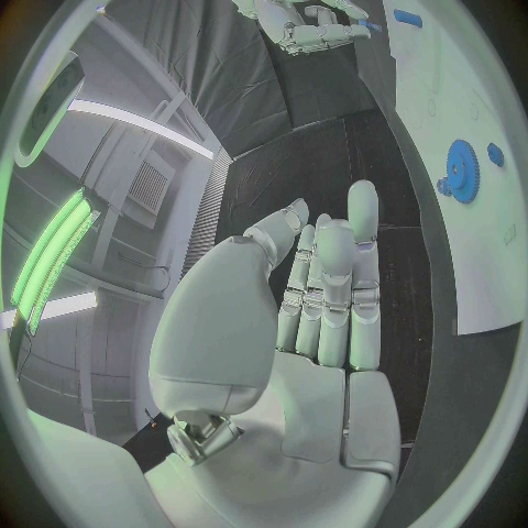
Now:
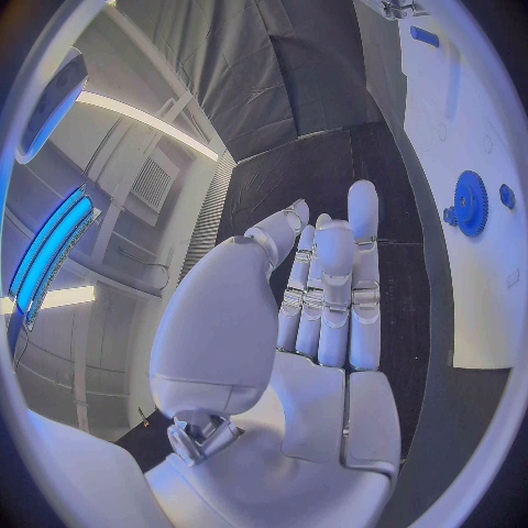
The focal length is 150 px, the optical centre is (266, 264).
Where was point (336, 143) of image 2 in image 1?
[330, 133]
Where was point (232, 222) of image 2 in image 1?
[231, 218]
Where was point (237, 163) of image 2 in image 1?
[232, 159]
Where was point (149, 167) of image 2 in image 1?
[144, 170]
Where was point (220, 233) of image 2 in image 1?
[219, 231]
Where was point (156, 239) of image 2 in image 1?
[156, 241]
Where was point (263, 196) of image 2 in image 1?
[260, 190]
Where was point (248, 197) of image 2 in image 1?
[245, 192]
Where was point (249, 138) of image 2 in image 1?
[243, 133]
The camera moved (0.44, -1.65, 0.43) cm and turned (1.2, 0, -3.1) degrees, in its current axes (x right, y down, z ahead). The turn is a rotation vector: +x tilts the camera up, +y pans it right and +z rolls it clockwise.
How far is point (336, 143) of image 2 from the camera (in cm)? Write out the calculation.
In image 1: (330, 133)
Lens distortion: too large to triangulate
Depth by eye ≈ 82.2 cm
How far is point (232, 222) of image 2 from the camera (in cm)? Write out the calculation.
In image 1: (231, 218)
Lens distortion: too large to triangulate
Depth by eye ≈ 106.9 cm
